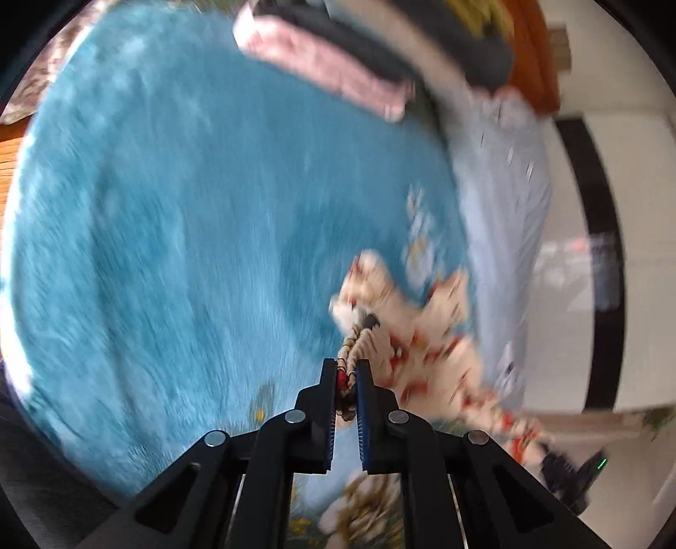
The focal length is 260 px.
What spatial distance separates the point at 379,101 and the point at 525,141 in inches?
34.07

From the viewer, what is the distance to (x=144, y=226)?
0.431 feet

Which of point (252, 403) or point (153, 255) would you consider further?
point (252, 403)

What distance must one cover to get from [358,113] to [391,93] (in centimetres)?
9.0

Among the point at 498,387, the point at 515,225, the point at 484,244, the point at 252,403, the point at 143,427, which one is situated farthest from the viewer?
the point at 515,225

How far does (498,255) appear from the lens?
23.75 inches

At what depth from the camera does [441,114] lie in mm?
576

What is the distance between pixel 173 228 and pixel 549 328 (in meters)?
1.81

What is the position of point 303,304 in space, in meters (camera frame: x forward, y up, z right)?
(0.224, -0.007, -0.033)

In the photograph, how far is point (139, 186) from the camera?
0.13 metres

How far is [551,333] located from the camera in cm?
123.1

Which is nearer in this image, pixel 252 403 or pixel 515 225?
pixel 252 403

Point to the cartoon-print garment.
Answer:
(406, 334)

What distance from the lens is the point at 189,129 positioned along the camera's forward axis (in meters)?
0.15

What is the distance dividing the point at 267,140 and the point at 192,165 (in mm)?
80

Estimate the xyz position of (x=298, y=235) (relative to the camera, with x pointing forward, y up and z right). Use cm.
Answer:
(22.6, 5.5, -3.8)

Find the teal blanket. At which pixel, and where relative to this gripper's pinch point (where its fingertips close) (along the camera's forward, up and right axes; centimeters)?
(169, 232), offset (1.5, 7.8, -11.6)

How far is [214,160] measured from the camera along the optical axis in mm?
168

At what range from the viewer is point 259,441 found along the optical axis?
0.211ft
